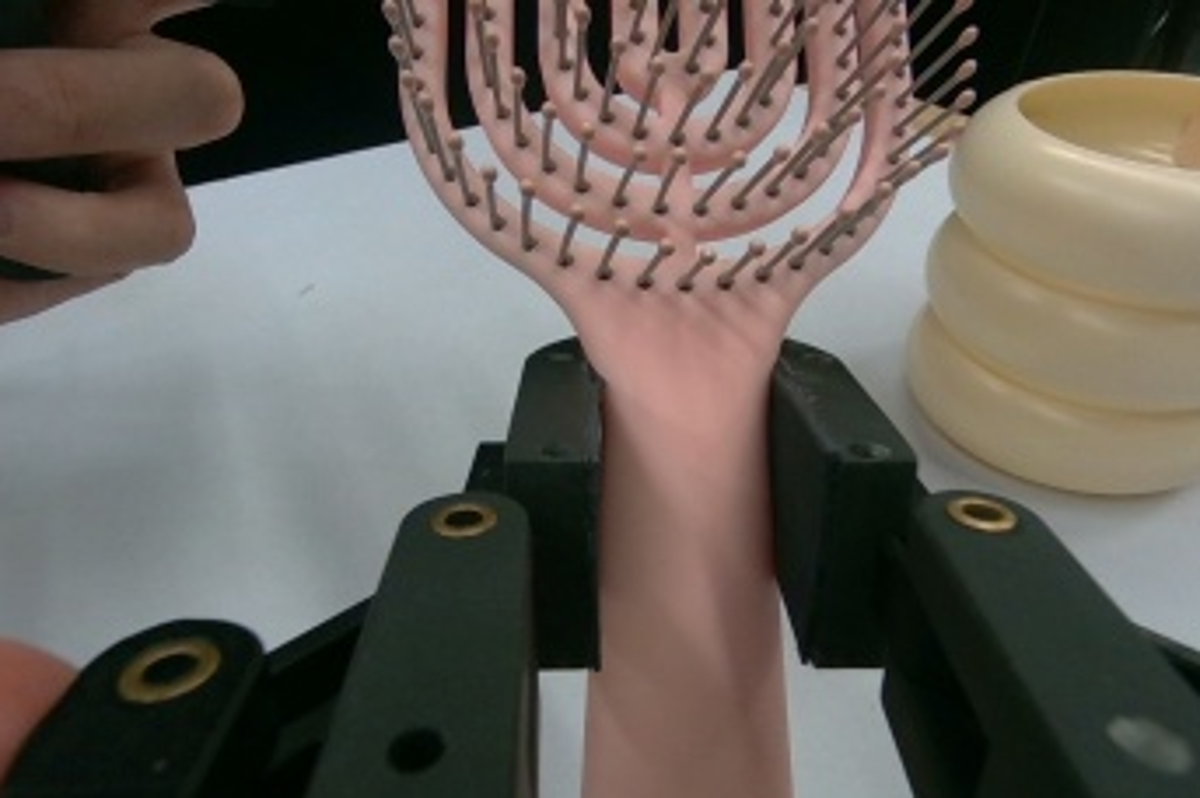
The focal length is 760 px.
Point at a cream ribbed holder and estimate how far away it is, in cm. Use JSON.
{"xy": [1145, 239], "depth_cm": 17.5}
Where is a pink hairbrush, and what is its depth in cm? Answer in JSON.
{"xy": [666, 120], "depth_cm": 9.6}
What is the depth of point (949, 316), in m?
0.230
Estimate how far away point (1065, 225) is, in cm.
18.6
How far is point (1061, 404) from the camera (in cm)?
21.5
